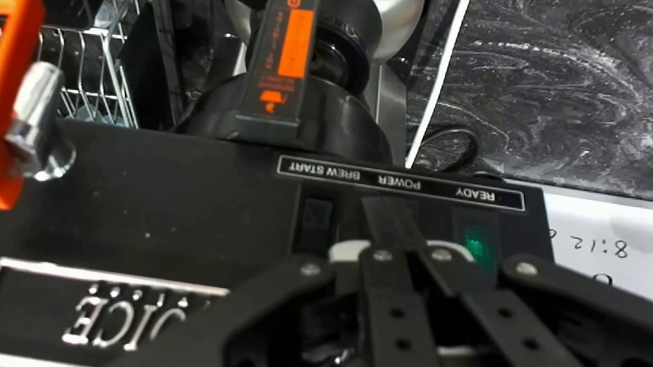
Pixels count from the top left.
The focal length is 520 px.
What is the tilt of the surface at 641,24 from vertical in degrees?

Approx. 90°.

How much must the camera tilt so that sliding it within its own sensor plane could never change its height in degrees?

Approx. 55°.

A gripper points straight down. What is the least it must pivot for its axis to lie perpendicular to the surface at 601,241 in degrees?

Approx. 81°.

